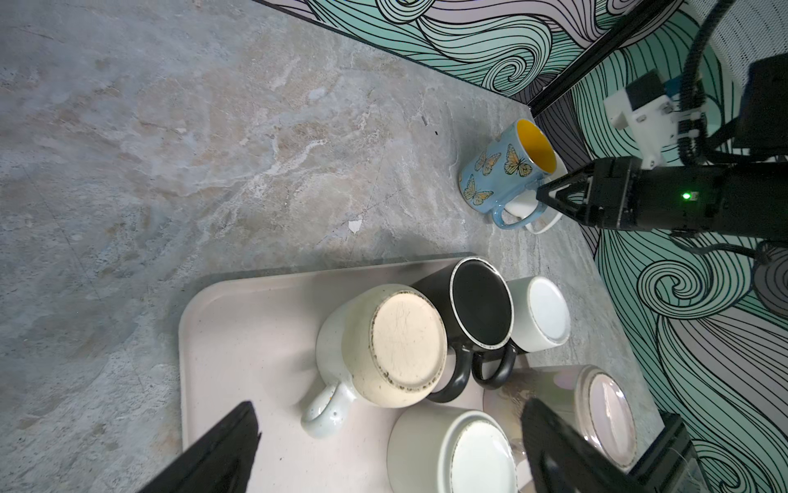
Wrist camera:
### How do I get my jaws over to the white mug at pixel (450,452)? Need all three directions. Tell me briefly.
Estimate: 4.7 centimeters right, 12.8 centimeters down and 6.0 centimeters forward.

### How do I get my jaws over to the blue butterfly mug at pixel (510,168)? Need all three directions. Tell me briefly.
Estimate: 17.0 centimeters right, 1.6 centimeters up and 32.0 centimeters forward.

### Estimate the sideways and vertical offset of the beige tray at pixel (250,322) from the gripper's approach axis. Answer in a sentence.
To line the gripper up with the beige tray at pixel (250,322) in its own frame, it should move 11.7 centimeters left and 6.9 centimeters down.

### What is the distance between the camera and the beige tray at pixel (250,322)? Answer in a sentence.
It's about 24.0 centimeters away.

